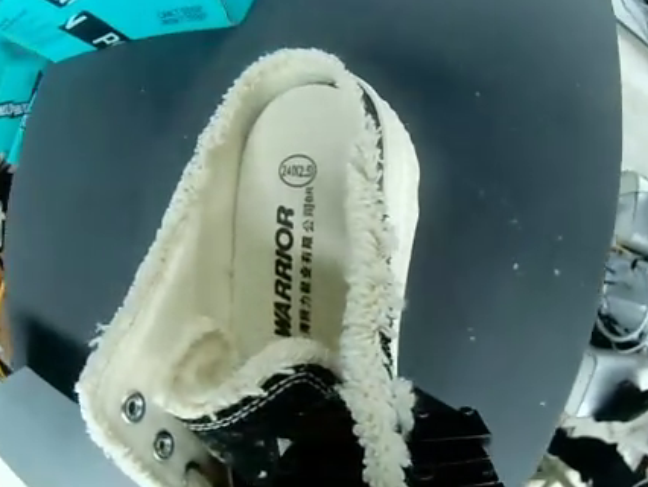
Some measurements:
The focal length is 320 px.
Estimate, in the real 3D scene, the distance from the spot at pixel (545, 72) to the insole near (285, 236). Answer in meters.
0.267 m
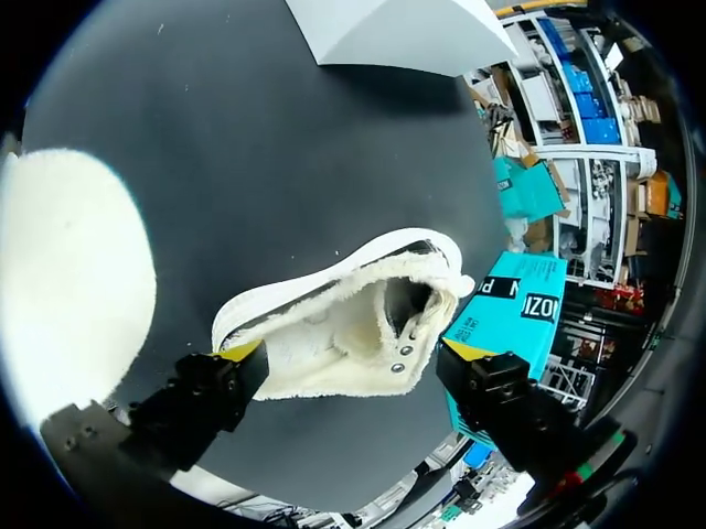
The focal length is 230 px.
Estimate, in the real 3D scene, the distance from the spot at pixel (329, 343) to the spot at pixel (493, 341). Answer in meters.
0.241 m
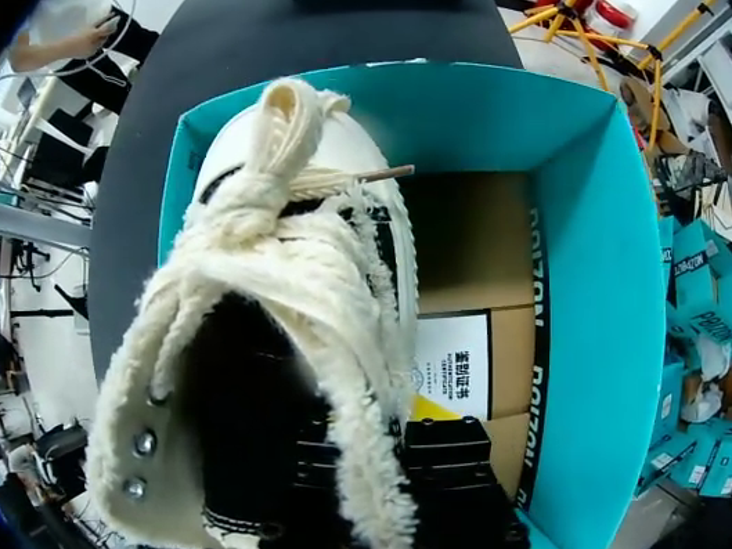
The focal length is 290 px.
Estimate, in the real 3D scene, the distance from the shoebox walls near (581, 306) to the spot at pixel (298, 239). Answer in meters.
0.217 m
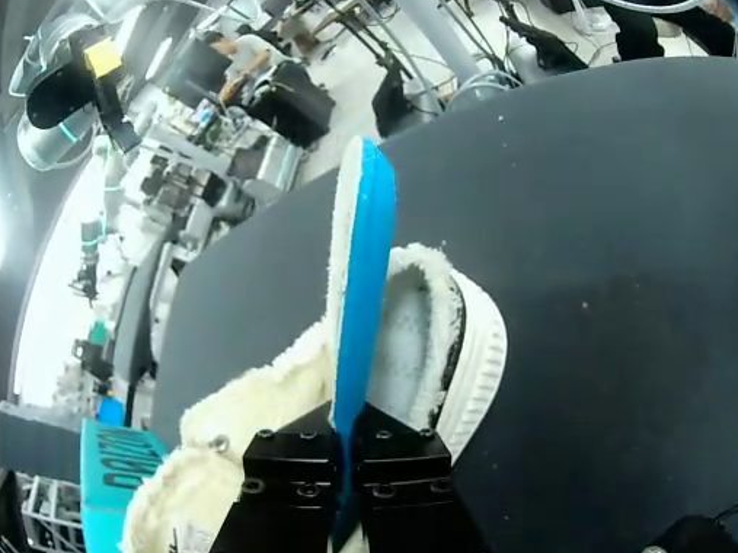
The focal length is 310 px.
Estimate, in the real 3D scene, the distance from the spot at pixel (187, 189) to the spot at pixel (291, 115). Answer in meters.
2.318 m
